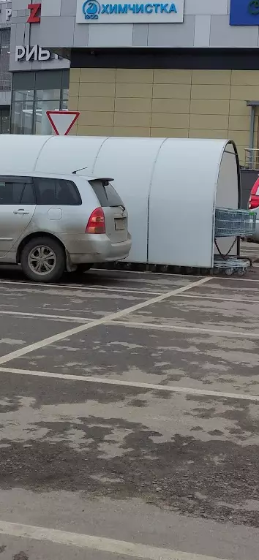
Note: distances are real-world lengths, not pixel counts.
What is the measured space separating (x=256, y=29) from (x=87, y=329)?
2224 centimetres

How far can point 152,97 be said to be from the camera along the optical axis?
31745mm

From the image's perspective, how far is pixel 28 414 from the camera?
6140mm

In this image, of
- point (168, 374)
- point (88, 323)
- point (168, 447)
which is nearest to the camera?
point (168, 447)

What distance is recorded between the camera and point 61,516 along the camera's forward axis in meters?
4.35

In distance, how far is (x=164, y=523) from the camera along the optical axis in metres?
4.33

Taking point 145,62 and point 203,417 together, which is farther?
point 145,62

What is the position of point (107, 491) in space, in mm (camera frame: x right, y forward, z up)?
(-114, 4715, -1055)

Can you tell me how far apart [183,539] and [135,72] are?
95.0ft

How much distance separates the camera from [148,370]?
7.70m

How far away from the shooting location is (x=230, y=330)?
389 inches

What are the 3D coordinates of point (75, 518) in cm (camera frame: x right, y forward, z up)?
(-25, 433, -109)

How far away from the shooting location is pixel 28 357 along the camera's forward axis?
7.99 meters

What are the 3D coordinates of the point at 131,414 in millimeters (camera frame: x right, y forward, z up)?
(10, 6265, -895)

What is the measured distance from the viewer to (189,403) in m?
6.62

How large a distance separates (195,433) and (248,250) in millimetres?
17567

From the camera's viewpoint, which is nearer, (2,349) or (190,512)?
(190,512)

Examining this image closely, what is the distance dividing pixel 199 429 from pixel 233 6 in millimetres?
25779

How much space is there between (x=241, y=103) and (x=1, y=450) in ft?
88.2

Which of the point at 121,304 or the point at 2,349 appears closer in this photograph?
the point at 2,349

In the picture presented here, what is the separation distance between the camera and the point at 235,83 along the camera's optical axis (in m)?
30.8

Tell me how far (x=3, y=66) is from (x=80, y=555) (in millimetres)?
57600

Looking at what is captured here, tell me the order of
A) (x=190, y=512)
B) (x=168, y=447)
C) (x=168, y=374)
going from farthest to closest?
(x=168, y=374) → (x=168, y=447) → (x=190, y=512)
